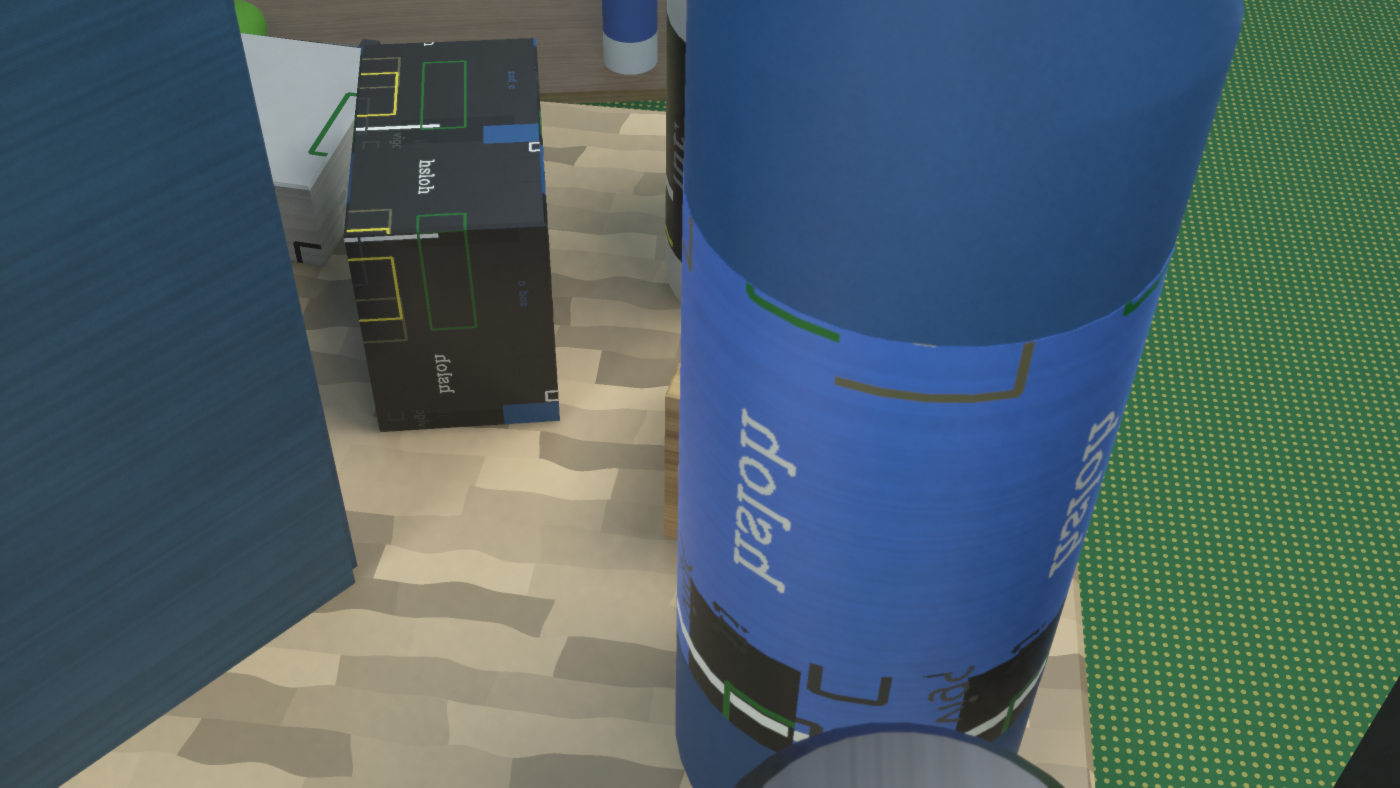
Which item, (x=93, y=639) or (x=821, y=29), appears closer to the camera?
(x=821, y=29)

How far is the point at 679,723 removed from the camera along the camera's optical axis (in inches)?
12.80

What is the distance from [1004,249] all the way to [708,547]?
9.2 cm

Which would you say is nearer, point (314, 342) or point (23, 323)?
point (23, 323)

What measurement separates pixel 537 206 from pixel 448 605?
97 millimetres

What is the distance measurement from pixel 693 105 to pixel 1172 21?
0.065 meters

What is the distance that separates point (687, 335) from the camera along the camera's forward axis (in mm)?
244

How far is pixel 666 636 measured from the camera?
0.355 m

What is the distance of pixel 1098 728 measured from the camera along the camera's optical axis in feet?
3.590

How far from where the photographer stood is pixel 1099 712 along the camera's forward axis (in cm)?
110.4

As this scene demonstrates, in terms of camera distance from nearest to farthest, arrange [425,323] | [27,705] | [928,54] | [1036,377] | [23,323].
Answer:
[928,54], [1036,377], [23,323], [27,705], [425,323]

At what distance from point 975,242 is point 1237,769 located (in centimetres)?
98.6

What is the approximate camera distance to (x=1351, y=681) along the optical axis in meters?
1.128

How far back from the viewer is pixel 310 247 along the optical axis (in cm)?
44.3

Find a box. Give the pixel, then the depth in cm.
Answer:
(452, 235), 35.6 cm

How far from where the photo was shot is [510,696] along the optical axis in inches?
13.48

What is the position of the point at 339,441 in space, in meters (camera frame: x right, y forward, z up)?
(-0.095, 0.398, -0.012)

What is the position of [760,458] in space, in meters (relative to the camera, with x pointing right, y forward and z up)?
(0.009, 0.237, -0.010)
